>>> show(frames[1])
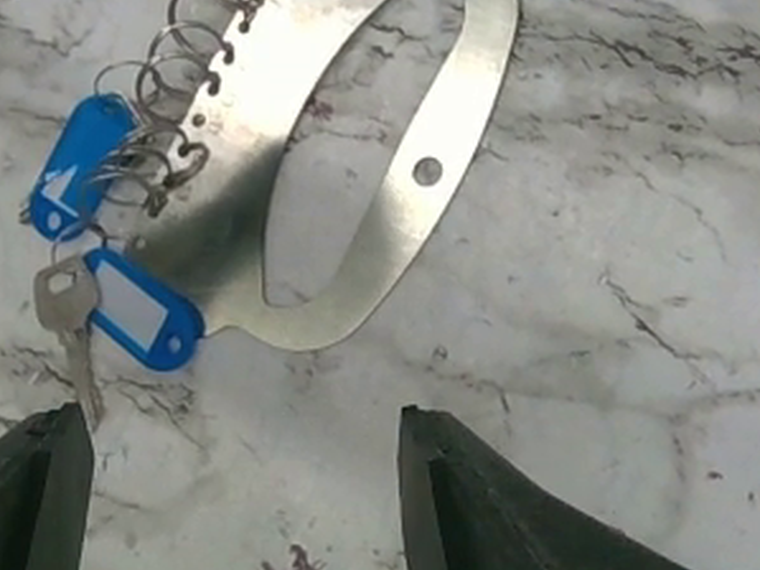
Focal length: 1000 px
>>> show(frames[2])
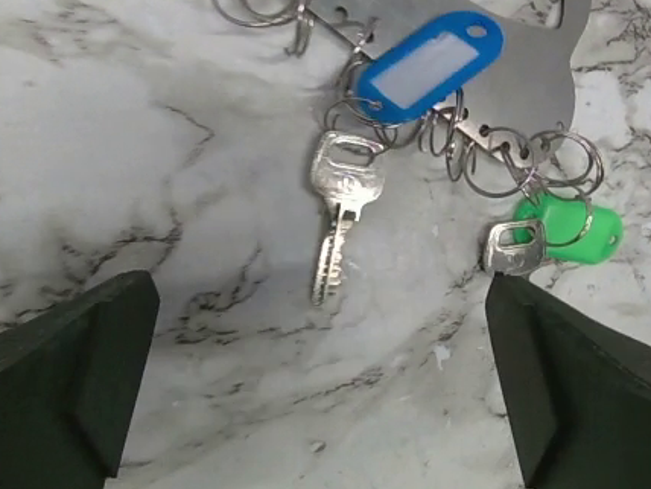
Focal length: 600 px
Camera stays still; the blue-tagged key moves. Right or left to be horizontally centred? left
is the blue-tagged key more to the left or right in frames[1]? left
